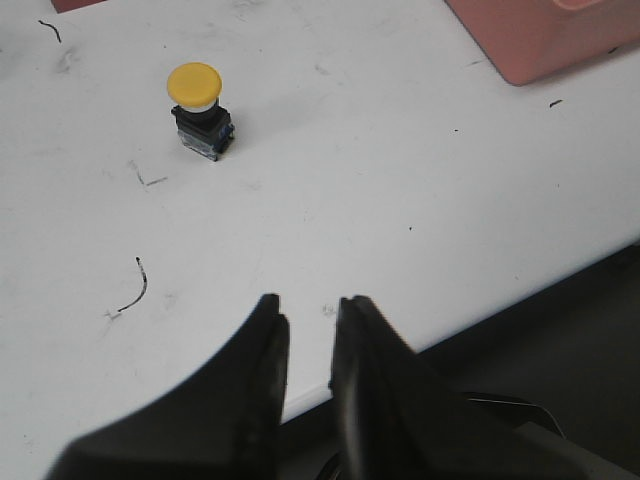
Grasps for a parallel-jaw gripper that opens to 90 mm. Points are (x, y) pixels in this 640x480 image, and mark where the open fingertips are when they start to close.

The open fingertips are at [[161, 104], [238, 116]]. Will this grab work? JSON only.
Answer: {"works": true}

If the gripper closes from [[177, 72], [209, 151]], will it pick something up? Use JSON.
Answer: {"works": true}

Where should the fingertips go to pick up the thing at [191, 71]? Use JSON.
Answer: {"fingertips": [[161, 116], [239, 100]]}

